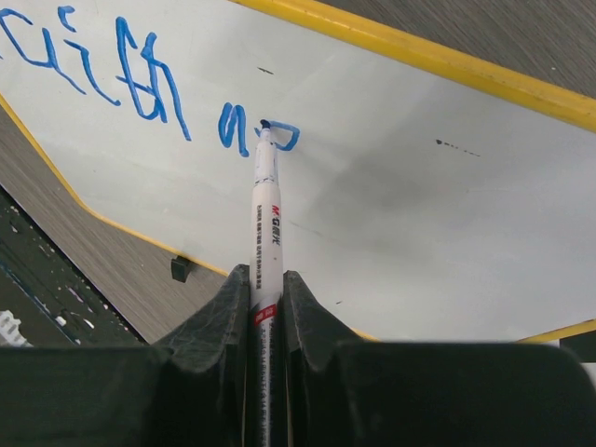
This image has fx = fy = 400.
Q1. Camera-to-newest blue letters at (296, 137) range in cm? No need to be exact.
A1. 16

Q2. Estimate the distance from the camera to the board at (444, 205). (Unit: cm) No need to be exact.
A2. 16

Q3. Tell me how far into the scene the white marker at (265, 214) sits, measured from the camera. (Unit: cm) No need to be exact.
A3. 13

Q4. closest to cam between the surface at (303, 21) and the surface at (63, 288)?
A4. surface at (303, 21)

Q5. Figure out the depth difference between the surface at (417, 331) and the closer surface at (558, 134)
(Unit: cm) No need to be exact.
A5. 18

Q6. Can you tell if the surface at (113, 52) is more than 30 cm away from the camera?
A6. no

